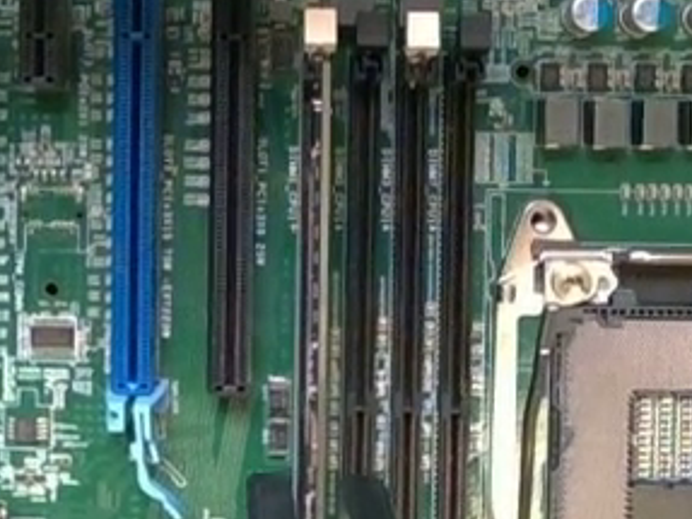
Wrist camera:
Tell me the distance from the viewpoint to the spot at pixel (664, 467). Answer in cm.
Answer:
22.2 centimetres
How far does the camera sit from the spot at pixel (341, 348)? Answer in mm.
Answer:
212 millimetres
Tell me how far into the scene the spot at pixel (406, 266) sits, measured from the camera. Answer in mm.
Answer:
211 millimetres
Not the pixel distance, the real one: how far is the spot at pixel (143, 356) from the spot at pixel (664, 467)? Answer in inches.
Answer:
4.6 inches
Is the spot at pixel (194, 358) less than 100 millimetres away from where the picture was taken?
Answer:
No
